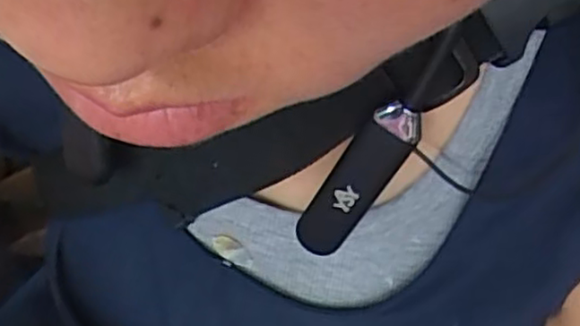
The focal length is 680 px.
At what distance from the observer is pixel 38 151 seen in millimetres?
291

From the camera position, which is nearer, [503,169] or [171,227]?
[503,169]

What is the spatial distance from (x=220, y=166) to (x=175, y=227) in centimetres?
4.0

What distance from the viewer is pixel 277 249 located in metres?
0.276

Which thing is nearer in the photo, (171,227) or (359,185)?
(359,185)

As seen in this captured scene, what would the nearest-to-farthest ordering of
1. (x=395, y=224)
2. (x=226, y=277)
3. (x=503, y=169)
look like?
1. (x=503, y=169)
2. (x=395, y=224)
3. (x=226, y=277)

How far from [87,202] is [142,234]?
0.098ft

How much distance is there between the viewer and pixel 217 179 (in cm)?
26.1

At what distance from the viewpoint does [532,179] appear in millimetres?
223

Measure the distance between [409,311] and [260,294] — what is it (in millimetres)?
62

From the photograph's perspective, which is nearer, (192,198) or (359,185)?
(359,185)

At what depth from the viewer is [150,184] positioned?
27.2 centimetres

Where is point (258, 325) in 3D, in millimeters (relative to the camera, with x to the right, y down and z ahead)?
(-13, 68, 284)

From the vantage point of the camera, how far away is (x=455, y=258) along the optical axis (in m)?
0.246

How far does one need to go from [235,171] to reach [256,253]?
0.040 metres

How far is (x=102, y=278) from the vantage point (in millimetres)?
315

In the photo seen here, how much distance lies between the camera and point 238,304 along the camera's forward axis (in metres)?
0.285

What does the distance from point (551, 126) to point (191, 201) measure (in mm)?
137

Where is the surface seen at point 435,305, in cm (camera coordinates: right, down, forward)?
(5.4, 5.4, 25.5)

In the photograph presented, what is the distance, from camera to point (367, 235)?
0.264m

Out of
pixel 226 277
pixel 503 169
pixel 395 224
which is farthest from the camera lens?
pixel 226 277

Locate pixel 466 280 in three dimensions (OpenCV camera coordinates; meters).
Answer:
(0.064, 0.043, 0.247)

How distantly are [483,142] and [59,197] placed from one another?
0.184 meters
